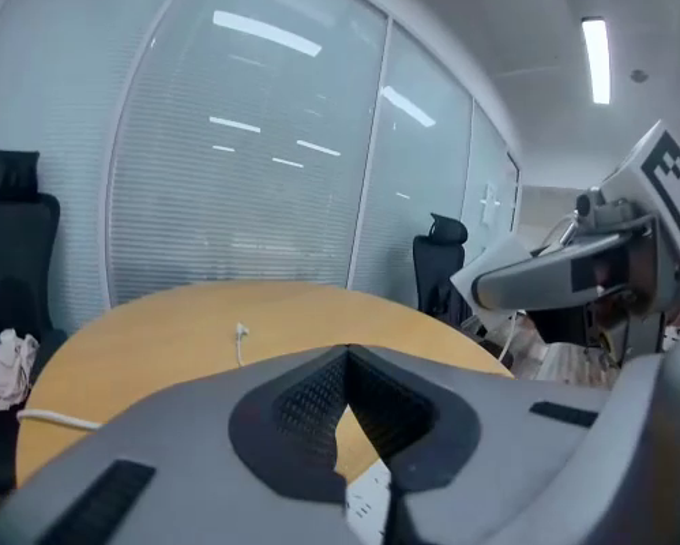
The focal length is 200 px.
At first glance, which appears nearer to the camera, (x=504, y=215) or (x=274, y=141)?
(x=274, y=141)

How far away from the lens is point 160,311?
44.3 cm

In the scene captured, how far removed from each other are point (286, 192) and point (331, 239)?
302mm

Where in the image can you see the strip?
(368, 499)

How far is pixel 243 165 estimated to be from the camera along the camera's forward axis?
67.1 cm

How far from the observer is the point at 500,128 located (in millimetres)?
1664

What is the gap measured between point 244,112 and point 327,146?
37.6 centimetres

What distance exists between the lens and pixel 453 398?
68mm

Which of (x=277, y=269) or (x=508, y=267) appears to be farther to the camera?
(x=277, y=269)

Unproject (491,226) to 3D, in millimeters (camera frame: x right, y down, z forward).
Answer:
(1763, -492, 2012)

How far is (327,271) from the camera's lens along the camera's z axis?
100.5 centimetres

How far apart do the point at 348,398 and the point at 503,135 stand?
308.5cm

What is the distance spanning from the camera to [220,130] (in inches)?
22.92

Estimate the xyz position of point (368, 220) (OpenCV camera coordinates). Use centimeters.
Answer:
(14.9, -27.2, 103.2)

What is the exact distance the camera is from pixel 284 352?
1.380 feet

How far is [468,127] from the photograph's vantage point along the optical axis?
1.302m

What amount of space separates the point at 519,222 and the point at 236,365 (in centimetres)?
425.2

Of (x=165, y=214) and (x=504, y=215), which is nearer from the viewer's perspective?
(x=165, y=214)
